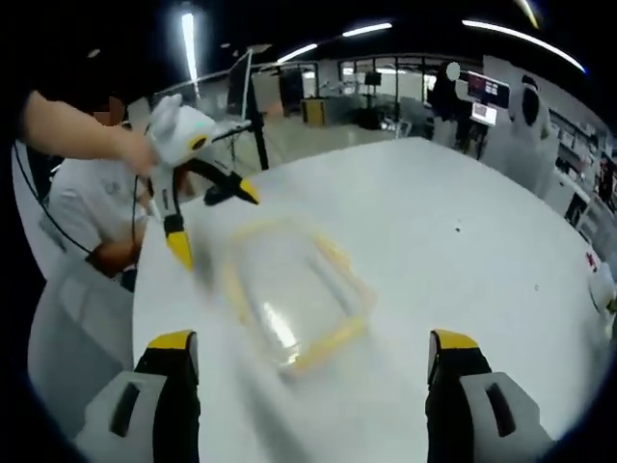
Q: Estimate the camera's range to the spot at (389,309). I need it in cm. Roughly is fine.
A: From the viewpoint of this photo, the spot at (389,309) is 23 cm away.
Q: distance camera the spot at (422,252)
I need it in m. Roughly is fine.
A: The spot at (422,252) sits 0.29 m from the camera.
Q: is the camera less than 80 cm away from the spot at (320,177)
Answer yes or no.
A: yes
